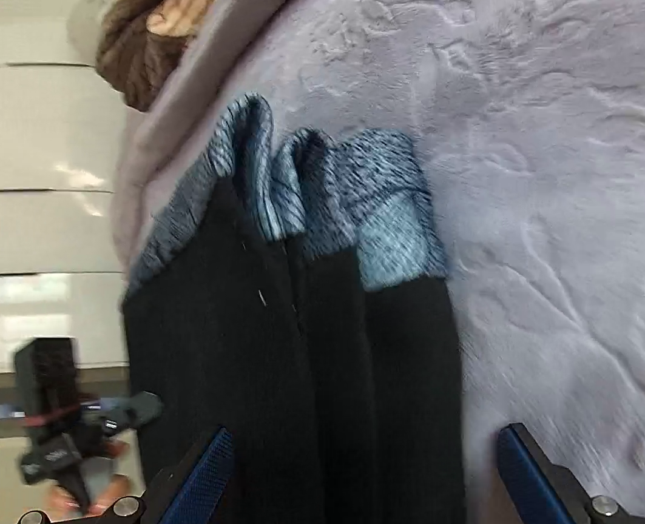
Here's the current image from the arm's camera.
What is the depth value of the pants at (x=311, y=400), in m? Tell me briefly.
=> 0.106 m, roughly.
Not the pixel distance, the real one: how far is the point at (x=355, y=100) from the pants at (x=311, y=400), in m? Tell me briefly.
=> 0.132 m
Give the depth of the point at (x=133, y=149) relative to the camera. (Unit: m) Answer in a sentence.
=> The depth is 0.486 m.
